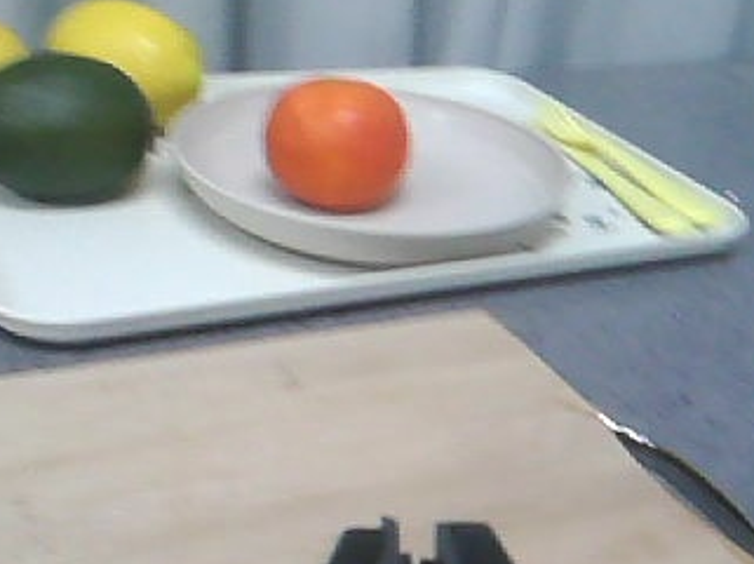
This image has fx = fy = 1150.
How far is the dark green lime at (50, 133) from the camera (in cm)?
51.8
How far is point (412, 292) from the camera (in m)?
0.497
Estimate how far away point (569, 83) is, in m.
0.824
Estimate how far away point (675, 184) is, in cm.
62.7
